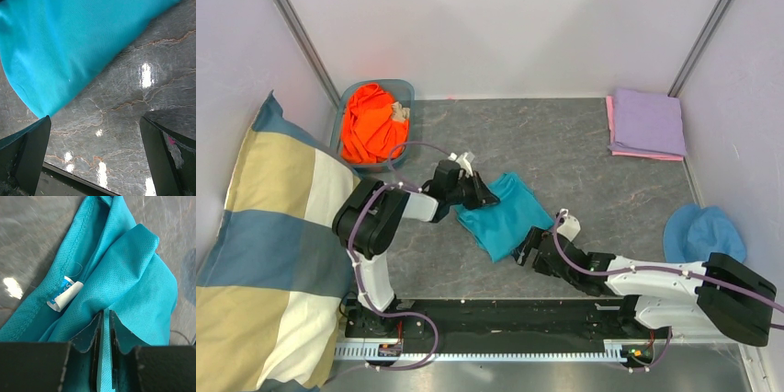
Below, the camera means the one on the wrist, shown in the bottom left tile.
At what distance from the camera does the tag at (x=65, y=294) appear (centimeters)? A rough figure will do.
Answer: 12 centimetres
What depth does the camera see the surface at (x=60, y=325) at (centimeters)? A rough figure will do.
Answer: 12 centimetres
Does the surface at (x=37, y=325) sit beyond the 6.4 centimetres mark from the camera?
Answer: yes
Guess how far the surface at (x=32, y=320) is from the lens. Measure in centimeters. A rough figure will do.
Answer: 11 centimetres
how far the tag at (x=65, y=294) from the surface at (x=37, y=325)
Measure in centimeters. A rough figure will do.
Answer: 3 centimetres
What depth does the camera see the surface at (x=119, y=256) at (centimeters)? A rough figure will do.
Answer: 14 centimetres
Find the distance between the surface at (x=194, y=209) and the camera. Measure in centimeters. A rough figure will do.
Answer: 34 centimetres
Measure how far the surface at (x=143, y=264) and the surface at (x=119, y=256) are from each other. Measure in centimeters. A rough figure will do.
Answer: 2 centimetres
